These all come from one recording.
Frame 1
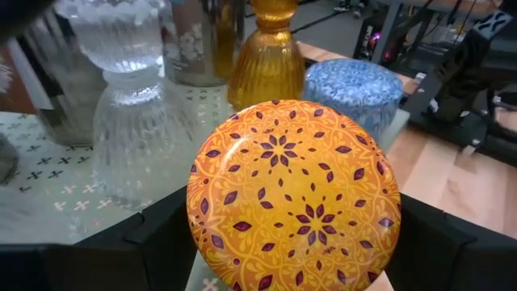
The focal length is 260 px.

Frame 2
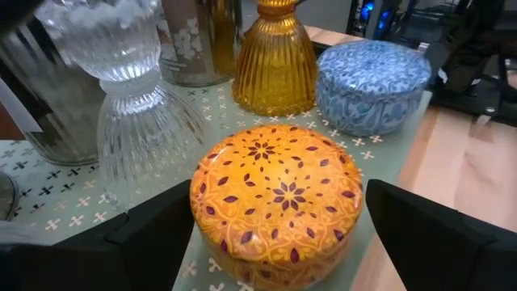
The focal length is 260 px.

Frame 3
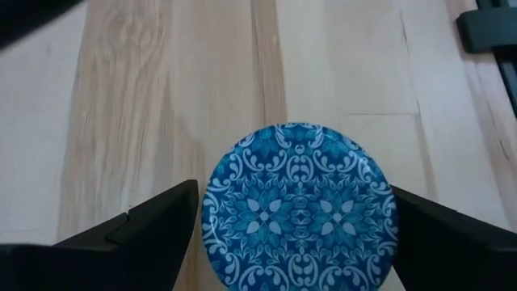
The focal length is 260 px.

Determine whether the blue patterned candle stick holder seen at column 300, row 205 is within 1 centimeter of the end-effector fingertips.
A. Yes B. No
B.
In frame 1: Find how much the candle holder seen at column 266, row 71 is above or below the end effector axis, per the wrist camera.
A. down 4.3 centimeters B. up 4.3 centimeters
B.
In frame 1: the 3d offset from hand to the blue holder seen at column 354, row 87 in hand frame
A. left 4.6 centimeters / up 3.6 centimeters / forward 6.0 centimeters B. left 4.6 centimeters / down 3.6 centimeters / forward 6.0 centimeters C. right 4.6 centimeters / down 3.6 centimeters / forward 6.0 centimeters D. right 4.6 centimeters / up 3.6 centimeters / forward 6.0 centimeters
D.
